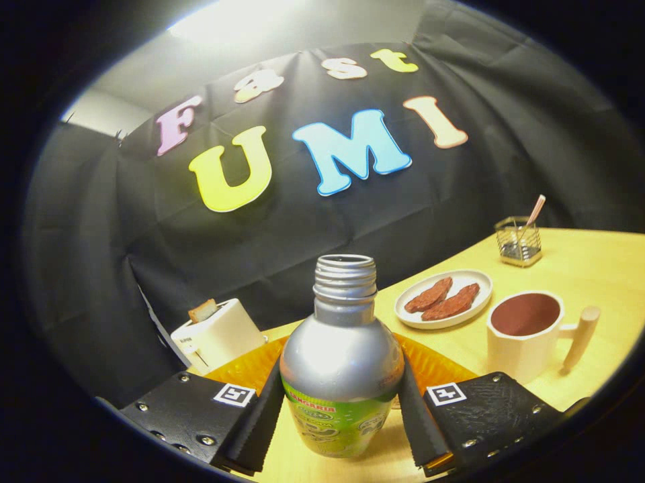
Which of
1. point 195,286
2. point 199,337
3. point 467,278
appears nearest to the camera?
point 199,337

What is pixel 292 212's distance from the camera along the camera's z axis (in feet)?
2.189

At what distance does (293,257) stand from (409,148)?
0.589m

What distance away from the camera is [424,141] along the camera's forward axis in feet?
2.231

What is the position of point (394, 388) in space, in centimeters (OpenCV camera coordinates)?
(3.4, 8.4, 8.2)

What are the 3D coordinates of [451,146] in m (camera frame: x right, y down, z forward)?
(0.492, -0.437, 0.679)

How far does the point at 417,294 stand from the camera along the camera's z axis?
43.4cm

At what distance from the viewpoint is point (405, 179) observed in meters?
0.672

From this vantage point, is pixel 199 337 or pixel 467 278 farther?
pixel 467 278

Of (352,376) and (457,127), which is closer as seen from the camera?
(352,376)

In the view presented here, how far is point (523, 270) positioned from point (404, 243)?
15.21 inches

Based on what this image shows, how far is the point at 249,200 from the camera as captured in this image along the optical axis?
26.30 inches

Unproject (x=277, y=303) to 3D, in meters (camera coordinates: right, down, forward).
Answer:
(-0.146, 0.222, 0.661)

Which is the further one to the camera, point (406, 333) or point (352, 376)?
point (406, 333)

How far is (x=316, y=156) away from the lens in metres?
0.674

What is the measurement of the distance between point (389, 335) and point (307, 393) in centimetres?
5.4

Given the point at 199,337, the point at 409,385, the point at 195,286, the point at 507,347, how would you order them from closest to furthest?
the point at 409,385 → the point at 507,347 → the point at 199,337 → the point at 195,286

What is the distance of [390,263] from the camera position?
661 mm

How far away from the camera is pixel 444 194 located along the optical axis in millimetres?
670

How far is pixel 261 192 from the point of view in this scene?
0.670 metres

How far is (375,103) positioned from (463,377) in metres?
0.946

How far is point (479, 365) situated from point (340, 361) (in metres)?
0.231

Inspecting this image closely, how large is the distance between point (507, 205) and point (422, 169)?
438mm
